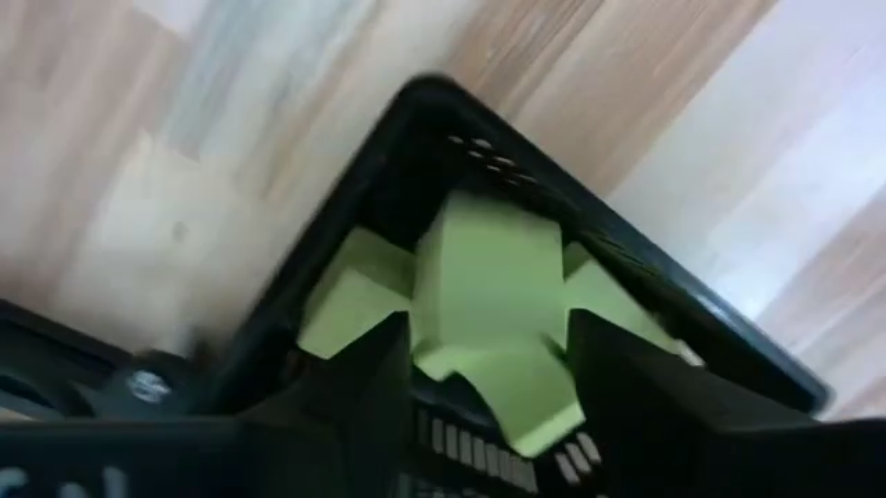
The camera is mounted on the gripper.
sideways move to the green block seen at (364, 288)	left by 3.2 centimeters
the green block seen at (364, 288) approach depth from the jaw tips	1.2 centimeters
